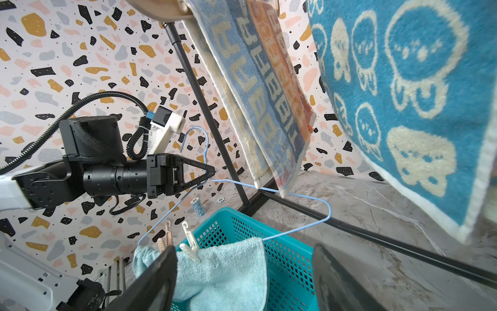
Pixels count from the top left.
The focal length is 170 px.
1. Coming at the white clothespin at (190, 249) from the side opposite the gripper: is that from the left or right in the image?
Left.
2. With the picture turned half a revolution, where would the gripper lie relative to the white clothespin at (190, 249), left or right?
Left.
